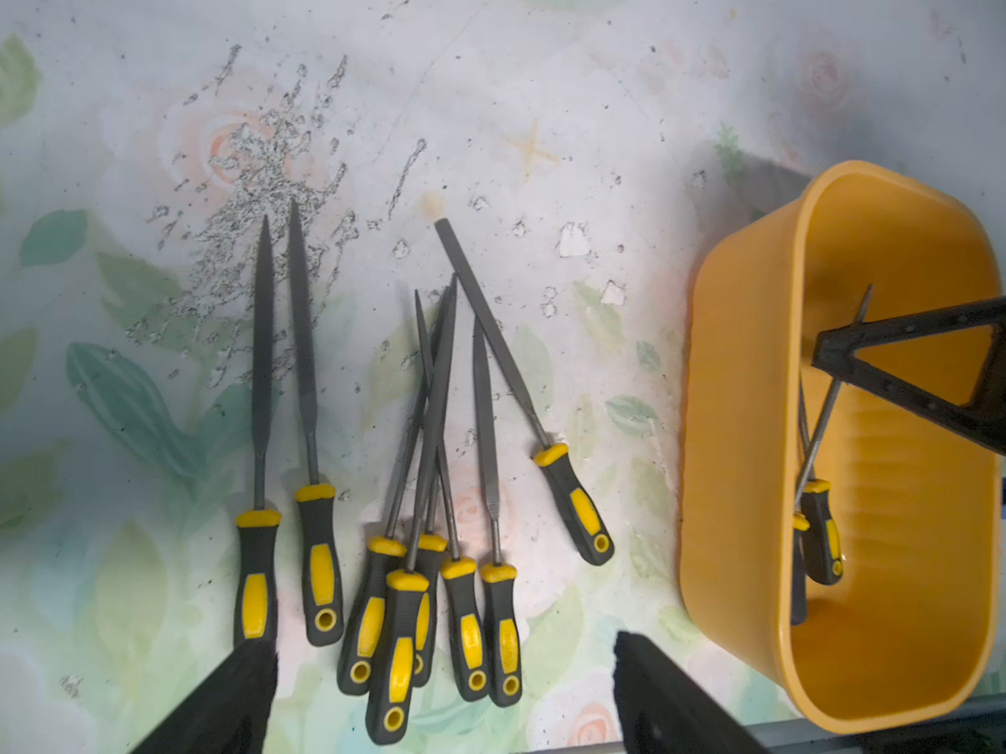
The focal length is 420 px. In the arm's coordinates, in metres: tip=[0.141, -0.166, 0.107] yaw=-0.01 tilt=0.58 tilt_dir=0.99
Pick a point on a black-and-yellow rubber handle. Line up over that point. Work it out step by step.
Black-and-yellow rubber handle: at (575, 506)
Where the gripper would land: (370, 520)
Offset right in the image ~ 0.096 m
Offset up in the image ~ 0.002 m
Image right, in the arm's axes = (cos(yaw), sin(yaw)) = (cos(-0.01), sin(-0.01)) = (1.000, -0.010)
Image up, in the arm's axes = (-sin(yaw), cos(yaw)) = (0.010, 1.000)
Move = offset right * image right + offset up * image up = 0.096 * (1.000, -0.010) + 0.002 * (0.010, 1.000) = (0.096, 0.001) m
Target = tip + move = (0.141, -0.166) + (0.096, 0.001) = (0.237, -0.165) m
Length of the move = sqrt(0.096**2 + 0.001**2) = 0.096 m
Lined up before the move (within 0.02 m)? 0.096 >= 0.02, so no
